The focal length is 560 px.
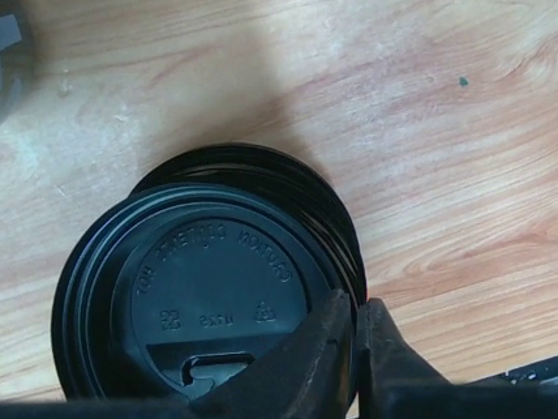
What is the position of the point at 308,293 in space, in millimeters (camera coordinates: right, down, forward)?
(9, 25, 165)

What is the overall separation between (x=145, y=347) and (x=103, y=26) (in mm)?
111

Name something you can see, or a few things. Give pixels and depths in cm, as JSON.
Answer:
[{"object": "top lid", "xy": [198, 293], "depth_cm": 17.4}]

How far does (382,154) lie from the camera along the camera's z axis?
227 mm

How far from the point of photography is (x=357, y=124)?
0.728 ft

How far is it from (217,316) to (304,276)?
31 millimetres

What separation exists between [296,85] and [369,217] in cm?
6.3

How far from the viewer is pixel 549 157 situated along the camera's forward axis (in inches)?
8.97

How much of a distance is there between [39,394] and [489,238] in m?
0.21

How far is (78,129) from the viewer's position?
0.22 meters

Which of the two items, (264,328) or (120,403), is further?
(264,328)

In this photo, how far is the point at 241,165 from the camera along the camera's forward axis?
0.20 meters

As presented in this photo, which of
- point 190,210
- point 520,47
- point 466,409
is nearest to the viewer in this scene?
point 466,409

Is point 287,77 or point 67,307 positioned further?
point 287,77

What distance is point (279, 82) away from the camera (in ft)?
0.71

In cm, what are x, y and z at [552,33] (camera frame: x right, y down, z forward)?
(10.8, -7.0, 20.9)

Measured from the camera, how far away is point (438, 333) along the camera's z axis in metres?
0.26

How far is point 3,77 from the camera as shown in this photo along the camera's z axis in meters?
0.17
